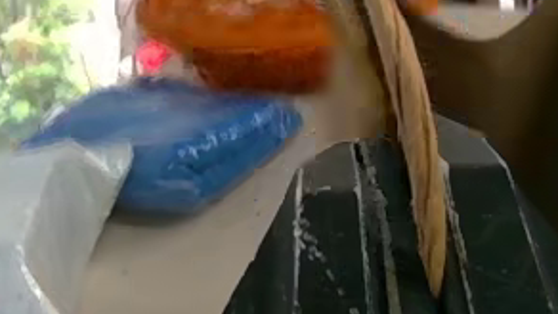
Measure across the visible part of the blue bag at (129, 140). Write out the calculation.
Actual size: about 15.3 cm
Endpoints: (44, 126), (262, 163)
Size in pixels = sqrt((262 - 44)^2 + (163 - 126)^2) = 221 px
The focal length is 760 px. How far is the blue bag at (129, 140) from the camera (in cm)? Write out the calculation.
Depth = focal length * actual size / size in pixels = 760 * 15.3 / 221 = 52.6 cm
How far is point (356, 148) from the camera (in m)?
0.081
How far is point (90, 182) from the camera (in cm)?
46.1
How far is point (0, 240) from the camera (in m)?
0.374
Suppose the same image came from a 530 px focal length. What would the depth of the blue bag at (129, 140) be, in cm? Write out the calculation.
Depth = focal length * actual size / size in pixels = 530 * 15.3 / 221 = 36.7 cm
